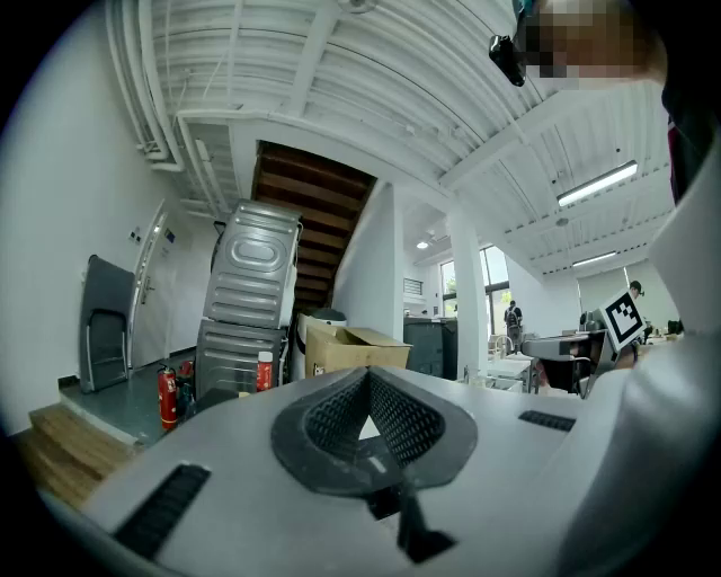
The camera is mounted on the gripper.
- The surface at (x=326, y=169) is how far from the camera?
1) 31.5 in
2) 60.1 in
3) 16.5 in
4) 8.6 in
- 2) 60.1 in
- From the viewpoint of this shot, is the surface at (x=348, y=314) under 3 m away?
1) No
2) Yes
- 2) Yes
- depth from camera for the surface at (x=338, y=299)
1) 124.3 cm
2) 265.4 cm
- 2) 265.4 cm
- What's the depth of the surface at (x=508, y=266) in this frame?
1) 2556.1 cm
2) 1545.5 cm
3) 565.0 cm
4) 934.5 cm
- 3) 565.0 cm
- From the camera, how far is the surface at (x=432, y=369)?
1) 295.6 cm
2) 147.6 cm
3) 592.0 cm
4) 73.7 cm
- 2) 147.6 cm
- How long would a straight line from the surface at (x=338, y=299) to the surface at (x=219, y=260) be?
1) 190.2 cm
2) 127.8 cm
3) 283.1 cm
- 1) 190.2 cm
